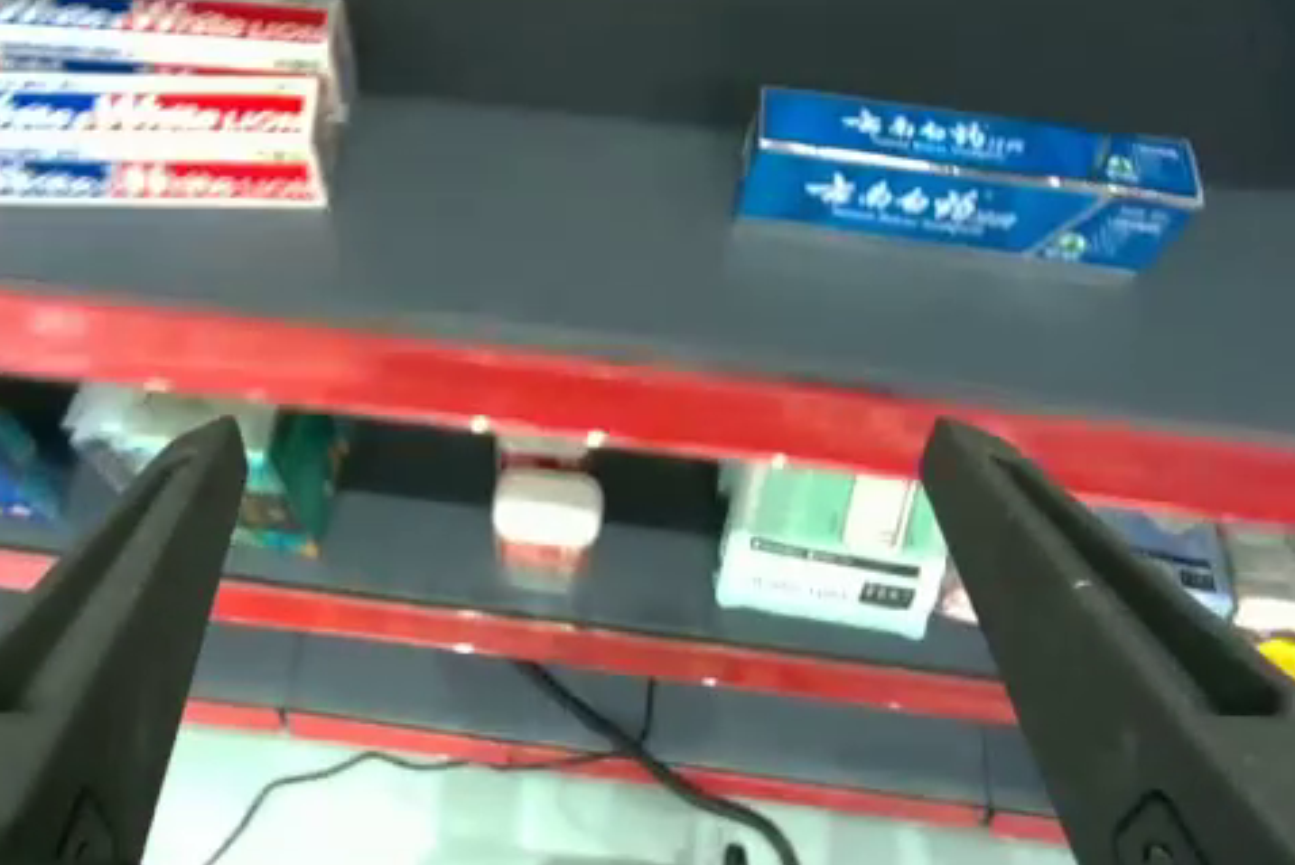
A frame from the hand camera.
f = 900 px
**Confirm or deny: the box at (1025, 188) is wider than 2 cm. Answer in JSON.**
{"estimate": true}

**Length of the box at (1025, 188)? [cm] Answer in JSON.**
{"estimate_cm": 18.3}

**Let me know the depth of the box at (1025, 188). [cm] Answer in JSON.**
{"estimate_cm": 36.5}

